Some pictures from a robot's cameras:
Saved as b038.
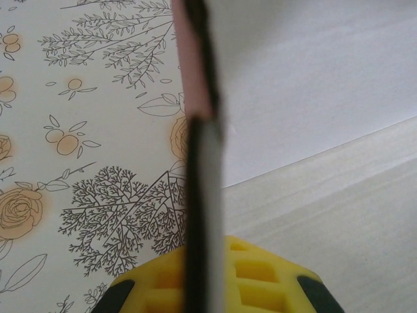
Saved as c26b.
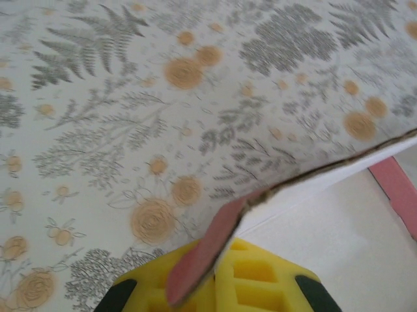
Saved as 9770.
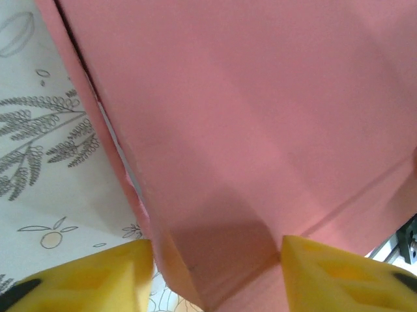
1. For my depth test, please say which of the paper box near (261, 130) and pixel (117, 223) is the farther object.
pixel (117, 223)
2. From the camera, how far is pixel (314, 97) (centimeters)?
11.6 centimetres
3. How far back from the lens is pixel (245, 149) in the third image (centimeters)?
10.0 centimetres
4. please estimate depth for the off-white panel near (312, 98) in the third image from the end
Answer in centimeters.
17.3 centimetres
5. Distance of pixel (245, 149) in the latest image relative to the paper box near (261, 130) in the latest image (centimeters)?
1.1 centimetres
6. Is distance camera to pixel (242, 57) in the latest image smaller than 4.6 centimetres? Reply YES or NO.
NO
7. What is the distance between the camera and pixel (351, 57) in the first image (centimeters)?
19.1 centimetres
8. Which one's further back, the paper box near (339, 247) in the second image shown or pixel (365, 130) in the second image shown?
pixel (365, 130) in the second image shown
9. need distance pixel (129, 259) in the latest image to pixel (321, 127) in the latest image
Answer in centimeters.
9.5 centimetres
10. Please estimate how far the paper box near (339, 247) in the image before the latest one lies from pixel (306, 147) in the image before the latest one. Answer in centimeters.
11.0 centimetres
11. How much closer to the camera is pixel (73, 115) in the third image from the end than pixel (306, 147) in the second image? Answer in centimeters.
13.2 centimetres
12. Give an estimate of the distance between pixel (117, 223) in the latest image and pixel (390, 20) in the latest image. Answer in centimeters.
18.7 centimetres
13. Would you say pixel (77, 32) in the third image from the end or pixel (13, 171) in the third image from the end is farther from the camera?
pixel (77, 32) in the third image from the end
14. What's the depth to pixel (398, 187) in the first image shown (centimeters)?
15.2 centimetres
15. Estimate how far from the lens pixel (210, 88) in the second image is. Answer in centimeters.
29.8 centimetres
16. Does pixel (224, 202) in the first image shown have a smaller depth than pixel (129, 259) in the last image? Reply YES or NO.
NO
